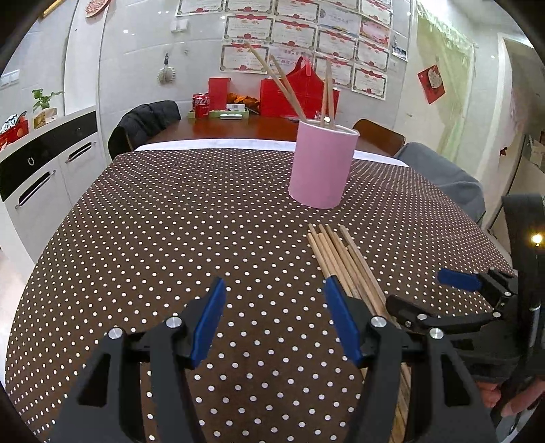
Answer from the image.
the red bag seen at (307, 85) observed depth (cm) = 86.6
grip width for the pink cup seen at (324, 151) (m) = 0.075
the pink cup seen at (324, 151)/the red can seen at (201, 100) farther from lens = red can
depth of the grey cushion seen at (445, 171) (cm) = 52.1
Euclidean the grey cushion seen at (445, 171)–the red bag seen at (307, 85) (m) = 0.754
